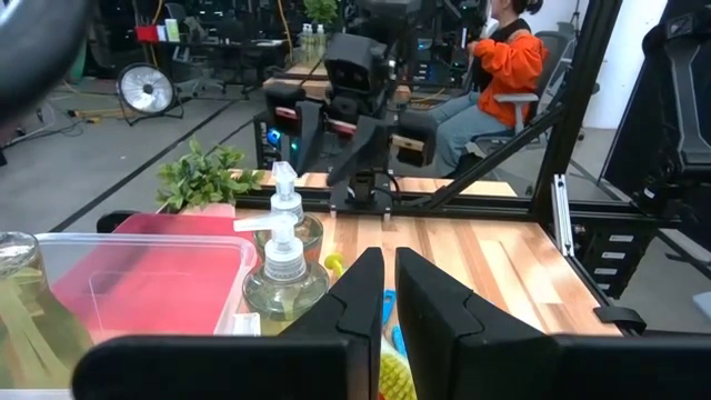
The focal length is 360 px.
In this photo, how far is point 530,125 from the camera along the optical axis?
0.599 m

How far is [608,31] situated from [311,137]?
480 millimetres

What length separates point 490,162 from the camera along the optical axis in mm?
632

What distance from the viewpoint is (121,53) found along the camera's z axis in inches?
148.33

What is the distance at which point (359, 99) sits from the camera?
1.196 ft

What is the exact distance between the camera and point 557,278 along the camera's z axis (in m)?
0.542

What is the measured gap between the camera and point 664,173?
643 mm

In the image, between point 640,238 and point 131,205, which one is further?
point 131,205

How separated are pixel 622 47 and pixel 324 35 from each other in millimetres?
2511

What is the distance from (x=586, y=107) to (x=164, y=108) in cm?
371.3

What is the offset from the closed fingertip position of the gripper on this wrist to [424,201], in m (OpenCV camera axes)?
(0.117, -0.022, 0.574)

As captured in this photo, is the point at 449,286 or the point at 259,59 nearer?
the point at 449,286

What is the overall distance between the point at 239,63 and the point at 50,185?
6.458 feet

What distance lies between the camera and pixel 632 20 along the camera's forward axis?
2.798 metres

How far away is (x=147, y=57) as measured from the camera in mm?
3549

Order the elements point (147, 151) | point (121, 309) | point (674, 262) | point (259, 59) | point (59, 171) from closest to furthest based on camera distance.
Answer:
point (121, 309)
point (674, 262)
point (59, 171)
point (147, 151)
point (259, 59)

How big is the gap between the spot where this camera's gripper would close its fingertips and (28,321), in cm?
28.1

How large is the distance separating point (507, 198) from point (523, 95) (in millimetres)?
1244

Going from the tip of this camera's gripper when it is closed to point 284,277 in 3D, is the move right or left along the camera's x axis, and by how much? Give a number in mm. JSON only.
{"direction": "left", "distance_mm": 57}

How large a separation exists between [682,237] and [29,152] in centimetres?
460.2

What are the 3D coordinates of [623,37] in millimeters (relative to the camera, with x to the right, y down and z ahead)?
(2153, -1345, 2880)

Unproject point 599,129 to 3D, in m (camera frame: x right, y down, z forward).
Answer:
(2.314, -0.707, 3.415)

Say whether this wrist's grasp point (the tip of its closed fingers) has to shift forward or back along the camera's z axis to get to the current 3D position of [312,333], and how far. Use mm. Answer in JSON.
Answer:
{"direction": "back", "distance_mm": 50}

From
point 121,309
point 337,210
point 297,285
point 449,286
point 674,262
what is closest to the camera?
point 449,286

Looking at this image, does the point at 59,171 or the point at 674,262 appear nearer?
the point at 674,262

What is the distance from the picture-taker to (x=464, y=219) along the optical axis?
68.0 centimetres

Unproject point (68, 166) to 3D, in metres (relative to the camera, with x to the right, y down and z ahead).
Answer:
(-2.200, -0.282, 2.702)
